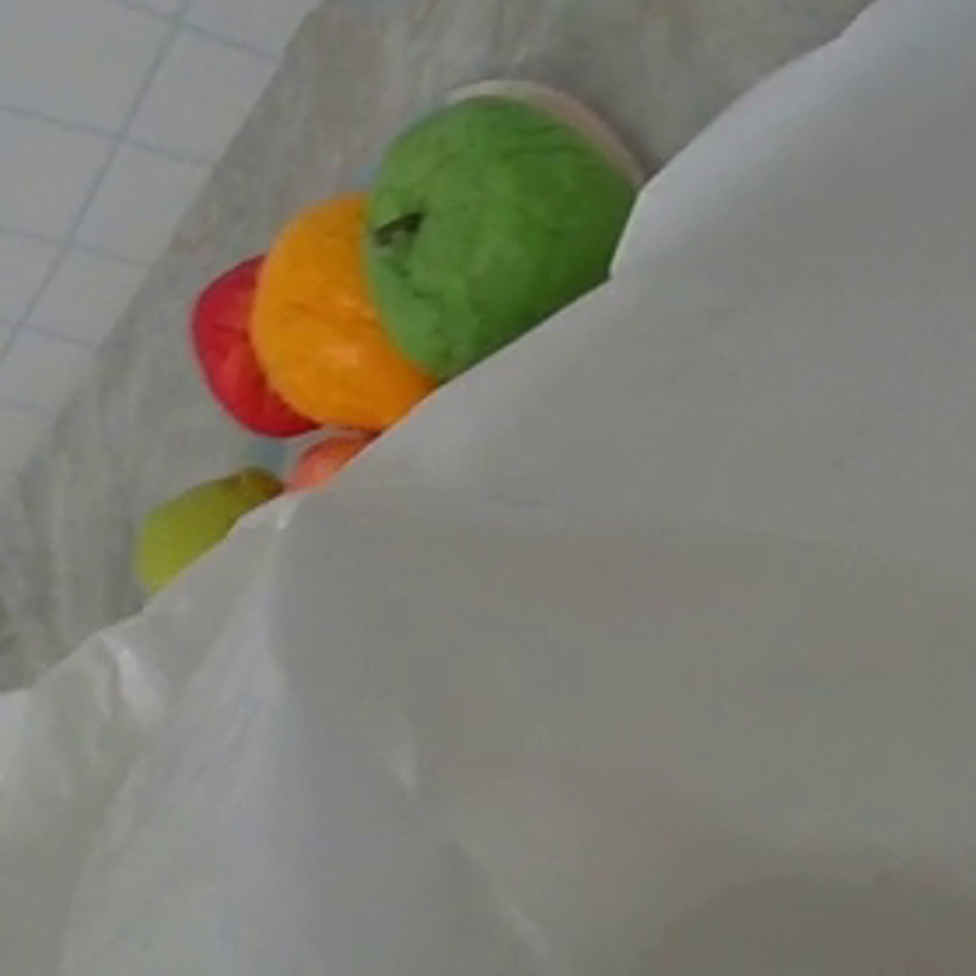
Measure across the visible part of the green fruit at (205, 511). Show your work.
Physical size: about 5.2 cm
Edges: (137, 565), (259, 470)
Size in pixels = sqrt((259 - 137)^2 + (565 - 470)^2) = 155 px
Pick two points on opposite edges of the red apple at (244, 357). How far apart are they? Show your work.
Physical size: about 5.4 cm
Edges: (217, 277), (271, 436)
Size in pixels = sqrt((271 - 217)^2 + (436 - 277)^2) = 168 px
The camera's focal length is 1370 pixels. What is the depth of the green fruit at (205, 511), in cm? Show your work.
Distance = focal length * physical size / size in pixels = 1370 * 5.2 / 155 = 46.0 cm
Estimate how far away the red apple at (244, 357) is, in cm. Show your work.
Distance = focal length * physical size / size in pixels = 1370 * 5.4 / 168 = 44.0 cm
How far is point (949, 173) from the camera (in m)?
0.23
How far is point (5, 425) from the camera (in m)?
0.82
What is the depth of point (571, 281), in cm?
33.0
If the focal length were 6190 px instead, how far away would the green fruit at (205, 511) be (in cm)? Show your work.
Distance = focal length * physical size / size in pixels = 6190 * 5.2 / 155 = 207.7 cm
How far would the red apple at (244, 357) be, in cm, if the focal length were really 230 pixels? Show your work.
Distance = focal length * physical size / size in pixels = 230 * 5.4 / 168 = 7.4 cm
